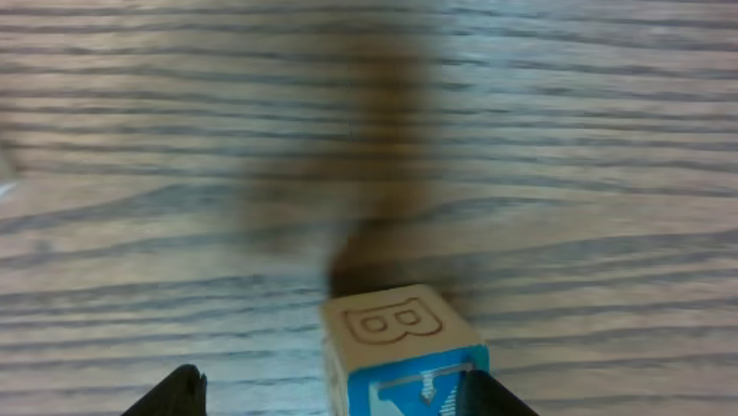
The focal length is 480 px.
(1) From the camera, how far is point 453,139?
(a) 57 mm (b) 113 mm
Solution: b
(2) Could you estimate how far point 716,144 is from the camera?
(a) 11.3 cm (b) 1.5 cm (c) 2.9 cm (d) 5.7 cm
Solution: a
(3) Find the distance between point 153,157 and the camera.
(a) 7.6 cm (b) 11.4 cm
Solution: b
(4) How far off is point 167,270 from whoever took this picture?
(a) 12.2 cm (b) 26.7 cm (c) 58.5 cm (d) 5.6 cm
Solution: a
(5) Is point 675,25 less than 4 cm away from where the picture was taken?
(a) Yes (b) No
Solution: b
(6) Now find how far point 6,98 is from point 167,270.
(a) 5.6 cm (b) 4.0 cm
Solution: a
